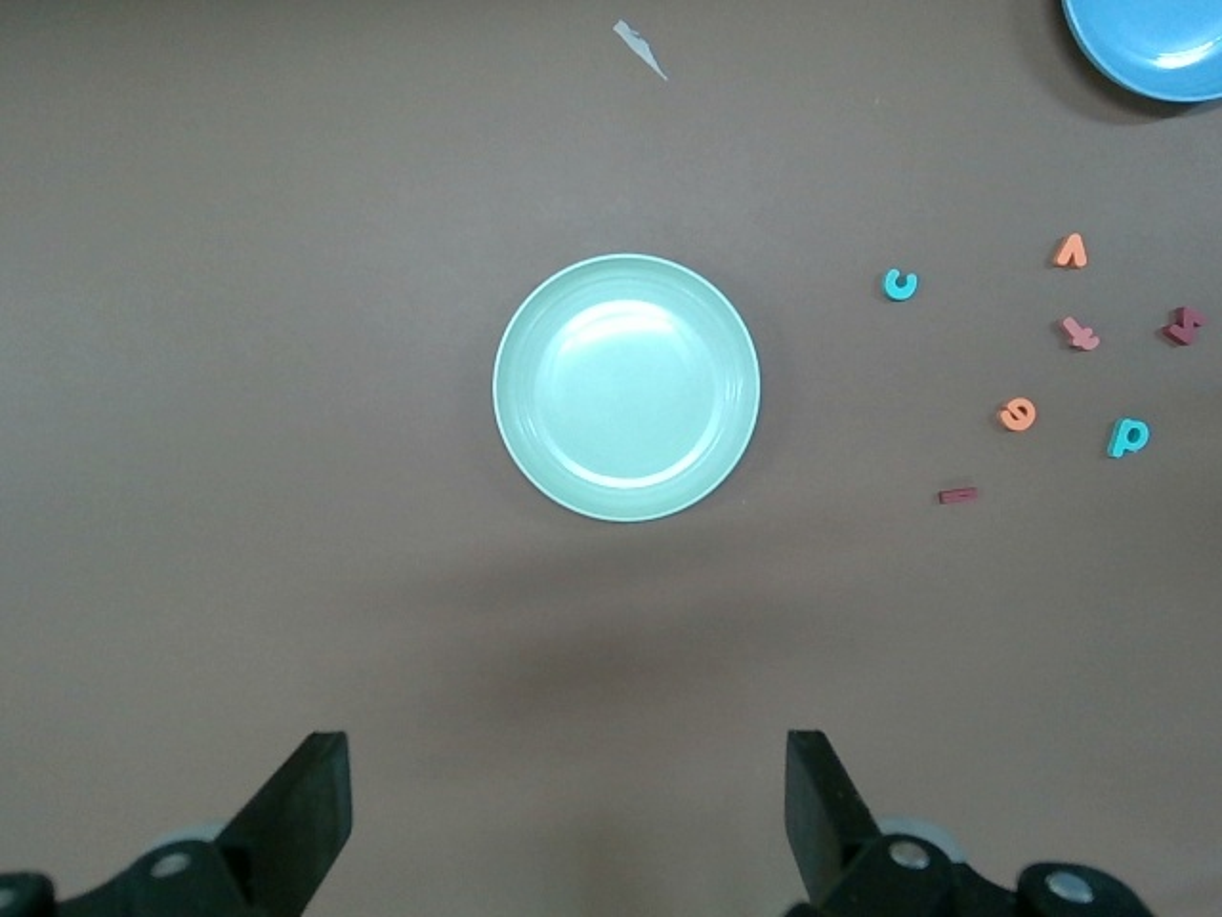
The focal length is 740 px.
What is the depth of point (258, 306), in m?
0.56
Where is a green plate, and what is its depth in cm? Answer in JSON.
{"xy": [625, 377], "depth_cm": 56.4}
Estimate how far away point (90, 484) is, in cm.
57.3
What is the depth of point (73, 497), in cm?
57.4
